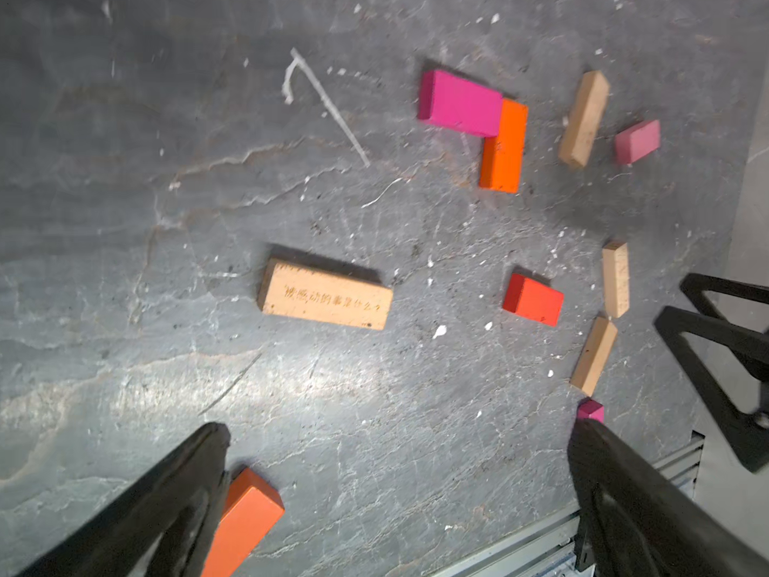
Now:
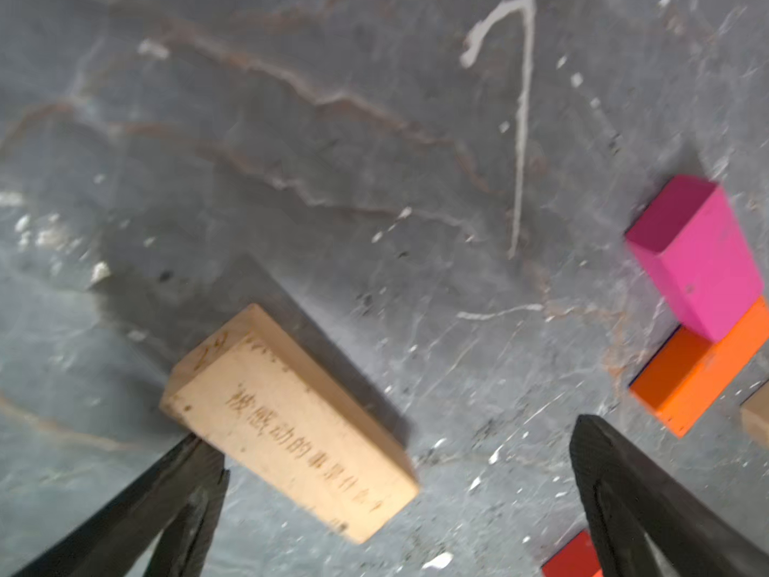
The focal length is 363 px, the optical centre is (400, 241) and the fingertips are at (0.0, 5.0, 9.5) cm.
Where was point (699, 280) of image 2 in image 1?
[460, 115]
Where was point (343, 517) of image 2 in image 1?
[365, 320]
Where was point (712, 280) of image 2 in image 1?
[468, 110]
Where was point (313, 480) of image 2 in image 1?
[342, 310]
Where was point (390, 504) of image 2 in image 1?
[383, 304]
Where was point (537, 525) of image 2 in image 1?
[482, 285]
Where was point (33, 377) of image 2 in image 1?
[208, 338]
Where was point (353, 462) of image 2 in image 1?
[352, 293]
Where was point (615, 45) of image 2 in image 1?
[348, 44]
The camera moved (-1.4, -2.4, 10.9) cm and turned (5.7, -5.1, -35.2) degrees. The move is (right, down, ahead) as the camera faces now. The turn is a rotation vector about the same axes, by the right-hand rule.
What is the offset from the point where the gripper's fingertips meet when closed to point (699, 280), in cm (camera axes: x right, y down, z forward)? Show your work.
Same point in image 1: (460, 115)
Lens distortion: small
Without the rotation = (460, 115) rotated by (-5.7, 5.1, 35.2) degrees = (542, 216)
Shift in x = 542 - 699 = -157 px
Pixels from centre = 542 - 400 = 142 px
Depth = (focal length * move right - pixels from centre * move ahead) / shift = (363 * (-1.4) - 142 * 10.9) / (-157) = (-508.2 - 1547.8) / (-157) = -2056 / (-157) = 13.1 cm
Right of the camera = (x - centre x) * depth / focal length = (699 - 400) * 13.1 / 363 = 10.8 cm
Down from the camera = (y - centre y) * depth / focal length = (280 - 241) * 13.1 / 363 = 1.4 cm
From the fingertips = (right, down, depth) - fingertips = (10.8, 1.4, 13.1) - (0.0, 5.0, 9.5) = (10.8, -3.6, 3.6) cm
Between the fingers? no
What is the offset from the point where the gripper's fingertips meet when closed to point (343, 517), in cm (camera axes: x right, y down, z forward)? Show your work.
Same point in image 1: (365, 320)
Lens distortion: small
Without the rotation = (365, 320) rotated by (-5.7, 5.1, 35.2) degrees = (345, 330)
Shift in y = 330 - 517 = -187 px
Pixels from centre = 330 - 241 = 89 px
Depth = (focal length * move down - pixels from centre * move ahead) / shift = (363 * (-2.4) - 89 * 10.9) / (-187) = (-871.2 - 970.1) / (-187) = -1841.3 / (-187) = 9.8 cm
Right of the camera ≈ -1.6 cm
Down from the camera ≈ 7.0 cm
From the fingertips = (right, down, depth) - fingertips = (-1.6, 7.0, 9.8) - (0.0, 5.0, 9.5) = (-1.6, 2.0, 0.3) cm
Between the fingers? no
